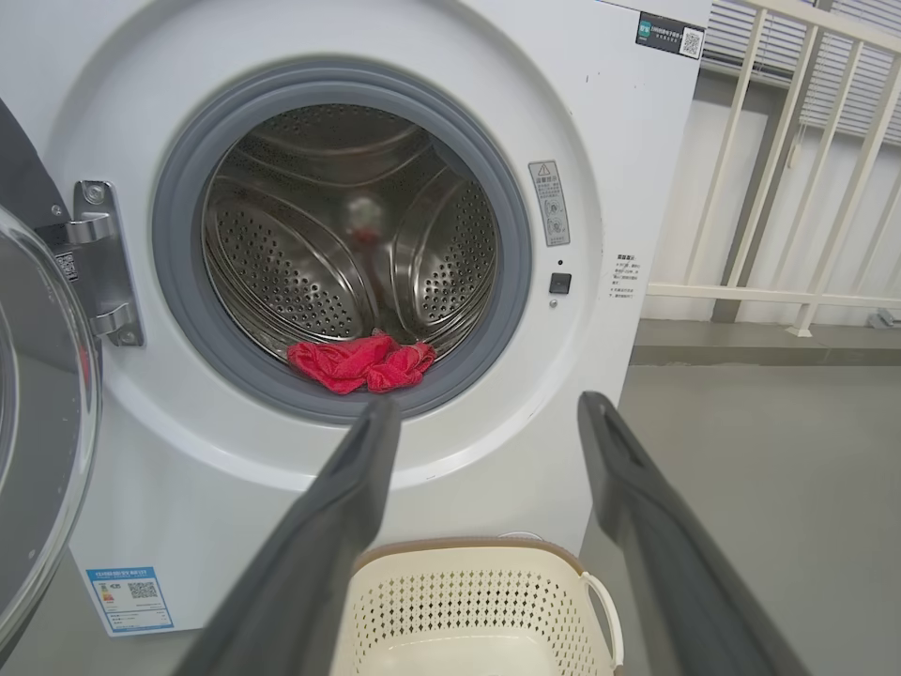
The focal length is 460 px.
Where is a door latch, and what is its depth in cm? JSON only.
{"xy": [87, 245], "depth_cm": 34.5}
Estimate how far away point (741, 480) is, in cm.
100.8
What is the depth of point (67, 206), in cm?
34.6
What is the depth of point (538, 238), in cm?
45.8
